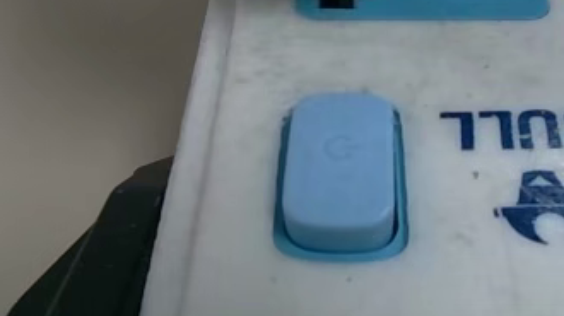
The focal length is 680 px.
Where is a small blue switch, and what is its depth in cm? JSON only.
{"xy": [339, 149], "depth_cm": 6.8}
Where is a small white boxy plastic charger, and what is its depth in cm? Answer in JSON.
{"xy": [441, 248], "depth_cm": 6.4}
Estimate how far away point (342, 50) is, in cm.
8.1
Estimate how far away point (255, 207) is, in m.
0.07
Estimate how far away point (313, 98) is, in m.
0.07
